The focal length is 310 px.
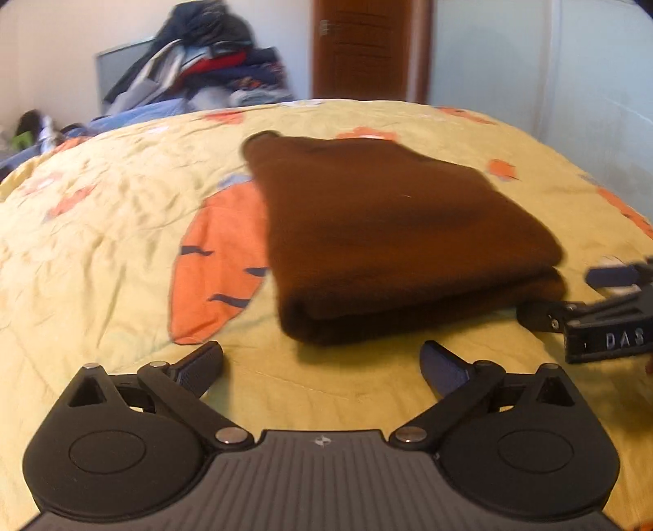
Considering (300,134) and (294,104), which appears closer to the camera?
(300,134)

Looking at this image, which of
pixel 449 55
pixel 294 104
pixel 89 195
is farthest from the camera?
pixel 449 55

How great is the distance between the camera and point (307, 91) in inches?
91.84

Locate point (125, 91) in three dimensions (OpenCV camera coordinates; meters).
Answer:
(-1.398, -1.297, 1.565)

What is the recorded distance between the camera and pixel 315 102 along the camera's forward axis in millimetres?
681

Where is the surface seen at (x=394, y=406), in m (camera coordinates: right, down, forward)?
(0.035, 0.064, 0.134)

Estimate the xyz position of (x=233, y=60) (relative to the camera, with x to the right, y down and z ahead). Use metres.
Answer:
(-0.583, -1.414, 1.618)

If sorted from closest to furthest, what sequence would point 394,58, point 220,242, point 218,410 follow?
point 218,410 < point 220,242 < point 394,58

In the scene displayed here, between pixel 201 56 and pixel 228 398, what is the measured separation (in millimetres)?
2108

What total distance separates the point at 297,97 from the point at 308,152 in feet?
8.202

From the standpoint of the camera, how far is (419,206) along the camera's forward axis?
0.184 metres

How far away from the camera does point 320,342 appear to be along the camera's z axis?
0.159 meters

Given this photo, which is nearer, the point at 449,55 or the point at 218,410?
the point at 218,410

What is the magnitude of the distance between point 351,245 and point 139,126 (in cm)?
75.1

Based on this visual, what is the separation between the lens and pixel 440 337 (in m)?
0.161

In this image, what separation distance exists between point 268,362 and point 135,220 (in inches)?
8.23

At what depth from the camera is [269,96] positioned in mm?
1891

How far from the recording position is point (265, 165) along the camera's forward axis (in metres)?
0.259

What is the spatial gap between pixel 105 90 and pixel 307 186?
280.8 centimetres

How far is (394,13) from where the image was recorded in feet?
6.461

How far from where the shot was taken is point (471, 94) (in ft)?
3.629

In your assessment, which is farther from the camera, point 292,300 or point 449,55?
point 449,55

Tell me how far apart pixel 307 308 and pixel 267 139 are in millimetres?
251
